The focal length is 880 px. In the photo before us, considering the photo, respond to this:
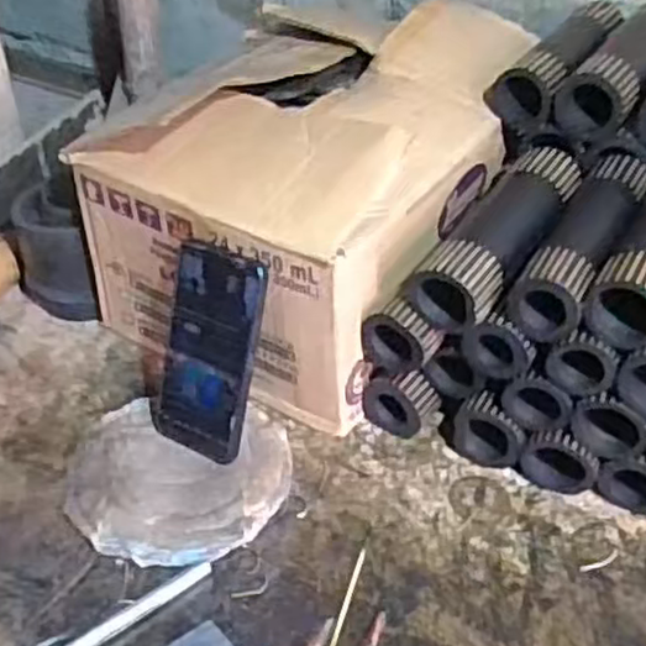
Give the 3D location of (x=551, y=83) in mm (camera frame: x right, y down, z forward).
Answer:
(179, -188, 705)

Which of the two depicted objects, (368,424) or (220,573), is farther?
(368,424)

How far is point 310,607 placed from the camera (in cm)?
58.8

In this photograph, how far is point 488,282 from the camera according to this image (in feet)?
1.964

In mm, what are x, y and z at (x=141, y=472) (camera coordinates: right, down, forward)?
(-140, 116, 668)

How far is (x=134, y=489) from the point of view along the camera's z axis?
0.657 meters

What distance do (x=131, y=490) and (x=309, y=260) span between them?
0.734 feet

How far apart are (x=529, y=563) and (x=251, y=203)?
324 mm

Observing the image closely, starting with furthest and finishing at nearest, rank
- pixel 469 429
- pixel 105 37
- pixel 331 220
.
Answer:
pixel 105 37 → pixel 469 429 → pixel 331 220

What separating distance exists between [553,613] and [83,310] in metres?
0.491

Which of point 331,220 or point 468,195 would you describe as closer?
point 331,220

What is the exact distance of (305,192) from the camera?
0.627m

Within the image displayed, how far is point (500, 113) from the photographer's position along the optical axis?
2.431ft

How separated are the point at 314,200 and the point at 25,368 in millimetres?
324

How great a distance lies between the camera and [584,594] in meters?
0.598

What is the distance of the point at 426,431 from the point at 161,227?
0.872 ft

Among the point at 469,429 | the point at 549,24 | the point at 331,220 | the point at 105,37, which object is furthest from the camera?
the point at 105,37

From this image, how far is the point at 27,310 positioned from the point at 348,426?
34.2 cm

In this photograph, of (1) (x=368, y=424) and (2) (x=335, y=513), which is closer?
(2) (x=335, y=513)

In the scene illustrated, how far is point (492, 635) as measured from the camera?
0.572 meters

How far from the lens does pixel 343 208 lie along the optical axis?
1.991 ft

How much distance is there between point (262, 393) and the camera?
73.0 centimetres

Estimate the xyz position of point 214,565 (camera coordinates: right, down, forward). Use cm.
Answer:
(-7.7, 17.2, 61.0)
